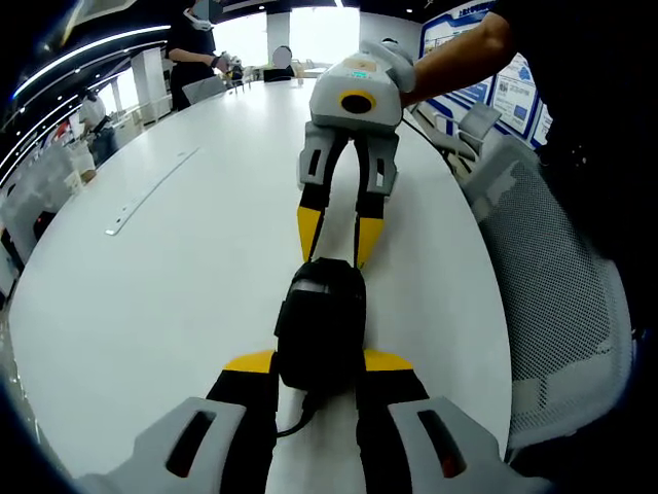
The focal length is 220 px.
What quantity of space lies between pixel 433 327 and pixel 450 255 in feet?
0.34

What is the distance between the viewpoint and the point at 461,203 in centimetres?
31.9

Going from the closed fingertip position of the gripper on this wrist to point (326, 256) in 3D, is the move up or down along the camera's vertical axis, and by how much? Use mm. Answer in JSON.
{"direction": "up", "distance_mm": 53}

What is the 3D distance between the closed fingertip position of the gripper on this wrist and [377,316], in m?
0.09

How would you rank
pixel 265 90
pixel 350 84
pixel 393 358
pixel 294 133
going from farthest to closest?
pixel 265 90
pixel 294 133
pixel 350 84
pixel 393 358

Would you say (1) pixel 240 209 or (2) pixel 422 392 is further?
(1) pixel 240 209

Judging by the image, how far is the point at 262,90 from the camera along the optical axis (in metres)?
1.02

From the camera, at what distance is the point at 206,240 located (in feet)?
0.79

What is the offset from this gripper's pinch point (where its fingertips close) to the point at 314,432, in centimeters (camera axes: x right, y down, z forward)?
(-1.1, 8.0, 0.8)

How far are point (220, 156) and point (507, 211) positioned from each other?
0.56 meters

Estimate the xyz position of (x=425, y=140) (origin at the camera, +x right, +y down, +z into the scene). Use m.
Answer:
(0.283, -0.312, 0.506)

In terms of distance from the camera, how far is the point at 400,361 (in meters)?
0.09

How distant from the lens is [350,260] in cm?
23.0

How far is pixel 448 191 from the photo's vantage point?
1.106 feet

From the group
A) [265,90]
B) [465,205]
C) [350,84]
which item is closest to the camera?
[350,84]

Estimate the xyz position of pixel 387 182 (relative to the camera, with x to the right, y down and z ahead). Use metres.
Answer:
(0.057, -0.062, 0.184)

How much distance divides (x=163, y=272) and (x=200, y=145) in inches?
15.44

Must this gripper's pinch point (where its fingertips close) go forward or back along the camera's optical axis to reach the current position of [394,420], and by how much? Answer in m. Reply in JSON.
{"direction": "back", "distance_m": 0.066}

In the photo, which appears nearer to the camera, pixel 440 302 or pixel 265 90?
pixel 440 302

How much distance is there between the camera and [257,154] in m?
0.39

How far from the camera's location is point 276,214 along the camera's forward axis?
27.2 centimetres

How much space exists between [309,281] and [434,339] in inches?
5.88

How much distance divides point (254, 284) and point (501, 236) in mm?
377

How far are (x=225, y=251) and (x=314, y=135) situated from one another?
157mm

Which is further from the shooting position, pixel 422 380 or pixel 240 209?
pixel 240 209

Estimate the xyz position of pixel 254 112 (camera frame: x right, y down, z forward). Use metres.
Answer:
(-0.244, -0.484, 0.619)

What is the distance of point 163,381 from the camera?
13.2cm
